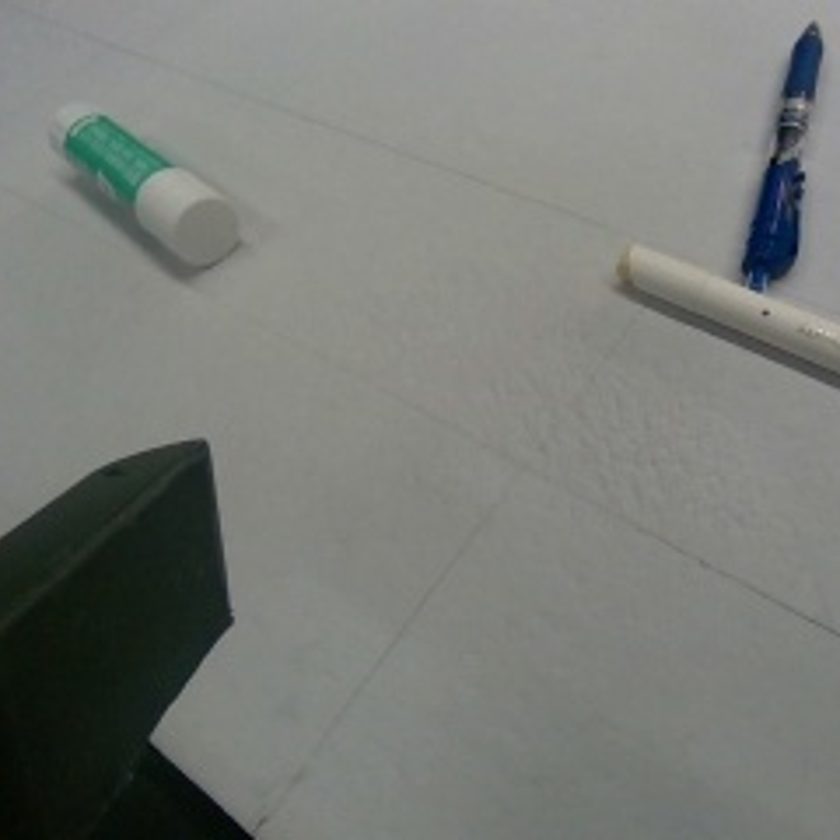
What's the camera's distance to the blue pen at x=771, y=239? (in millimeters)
~240 millimeters
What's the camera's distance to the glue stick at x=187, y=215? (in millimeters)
~253 millimeters
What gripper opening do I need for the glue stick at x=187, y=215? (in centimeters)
~2.1 centimeters
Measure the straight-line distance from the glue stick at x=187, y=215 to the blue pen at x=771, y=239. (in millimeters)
~191 millimeters
